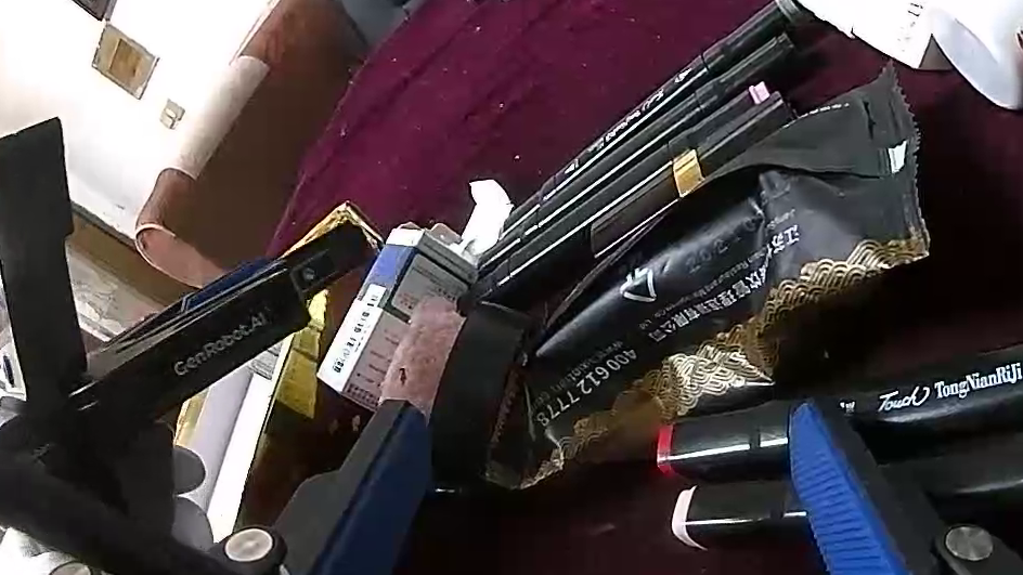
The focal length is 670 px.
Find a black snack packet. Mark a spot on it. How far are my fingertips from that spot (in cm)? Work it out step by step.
Where the fingertips would meet: pixel (612, 423), depth ≈ 12.9 cm
Black snack packet: pixel (689, 314), depth ≈ 14.3 cm
Forward = object depth − fingertip depth = 14.3 − 12.9 = 1.4 cm
Right of the fingertips ≈ 1.7 cm
Down from the fingertips ≈ -2.0 cm
Total distance = √(forward² + right² + down²) = √(1.4² + 1.7² + (-2.0)²) = 3.0 cm
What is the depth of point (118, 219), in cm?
277.4
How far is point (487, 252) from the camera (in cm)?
26.0
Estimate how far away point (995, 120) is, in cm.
14.0
